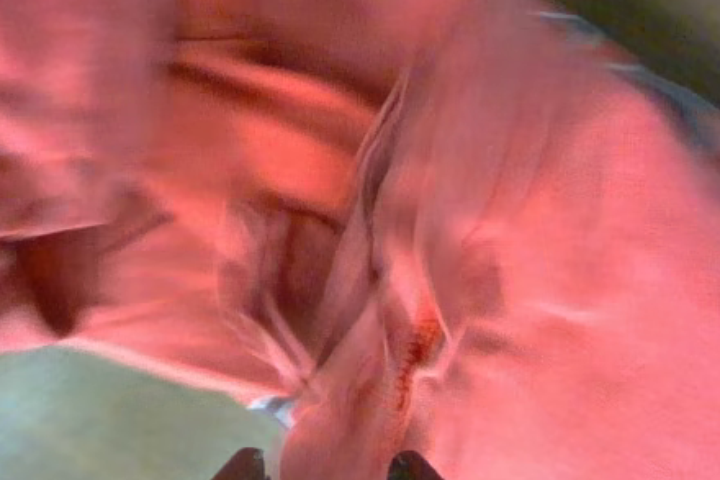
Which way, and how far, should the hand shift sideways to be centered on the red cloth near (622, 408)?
Right by 7.8 cm
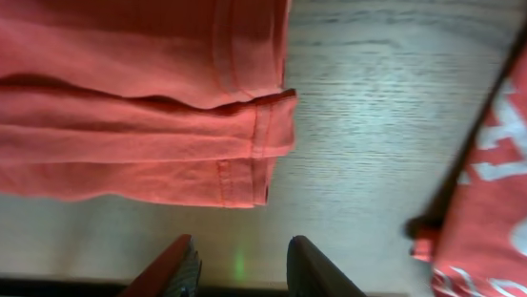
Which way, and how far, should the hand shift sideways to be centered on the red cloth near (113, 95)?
Left by 5.8 cm
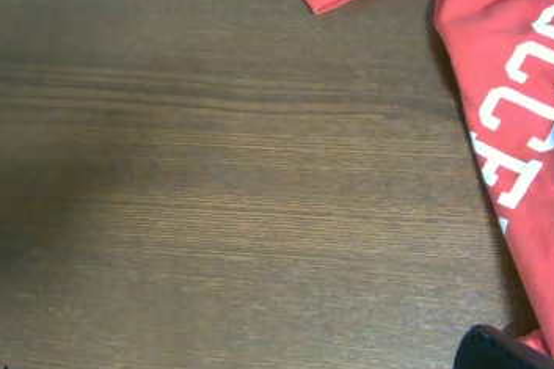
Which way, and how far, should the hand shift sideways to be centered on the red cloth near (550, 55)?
Right by 21.0 cm
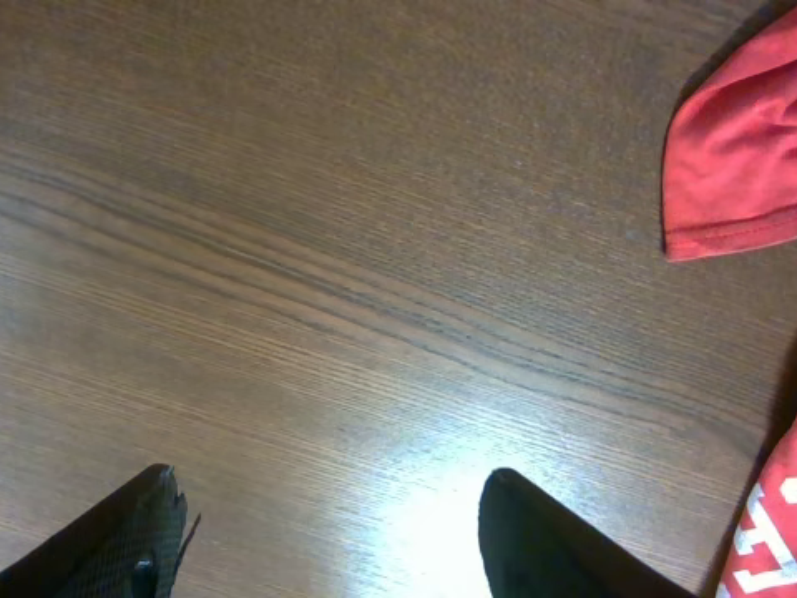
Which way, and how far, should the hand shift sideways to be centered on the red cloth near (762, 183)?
Right by 19.7 cm
